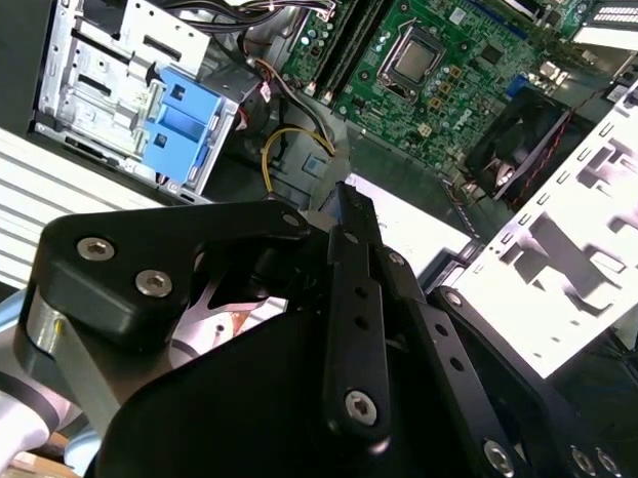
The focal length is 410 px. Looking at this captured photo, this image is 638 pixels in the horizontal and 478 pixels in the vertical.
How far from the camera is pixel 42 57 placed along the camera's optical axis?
0.964ft

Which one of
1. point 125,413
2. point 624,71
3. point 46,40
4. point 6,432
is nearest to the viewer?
point 125,413

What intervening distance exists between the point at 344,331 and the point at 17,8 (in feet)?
1.12

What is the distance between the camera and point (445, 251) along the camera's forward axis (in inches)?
14.93

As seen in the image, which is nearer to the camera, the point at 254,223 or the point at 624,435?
the point at 254,223

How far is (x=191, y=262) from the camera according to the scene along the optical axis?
8.5cm

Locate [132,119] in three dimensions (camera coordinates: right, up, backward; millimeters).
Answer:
(-148, 95, -320)

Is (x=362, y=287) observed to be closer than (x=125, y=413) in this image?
No

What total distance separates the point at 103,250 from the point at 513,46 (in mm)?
463

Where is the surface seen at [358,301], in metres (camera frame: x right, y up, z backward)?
(0.009, -0.014, -0.092)

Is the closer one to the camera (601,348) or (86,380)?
(86,380)

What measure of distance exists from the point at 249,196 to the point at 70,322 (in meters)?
0.38

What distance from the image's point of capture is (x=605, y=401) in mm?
1982

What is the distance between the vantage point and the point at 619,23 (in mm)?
354

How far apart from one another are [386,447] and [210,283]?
5.8 centimetres

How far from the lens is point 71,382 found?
0.247 ft

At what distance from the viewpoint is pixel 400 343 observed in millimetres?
97

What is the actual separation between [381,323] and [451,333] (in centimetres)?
2.0

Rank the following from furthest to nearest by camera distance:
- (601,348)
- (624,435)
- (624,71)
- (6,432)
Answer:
(624,435) > (601,348) > (6,432) > (624,71)

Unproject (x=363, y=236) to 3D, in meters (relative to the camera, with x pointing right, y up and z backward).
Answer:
(0.014, 0.001, -0.128)

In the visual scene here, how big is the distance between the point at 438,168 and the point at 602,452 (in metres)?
0.43

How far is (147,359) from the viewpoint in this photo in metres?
0.07

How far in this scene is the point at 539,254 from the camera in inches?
21.21
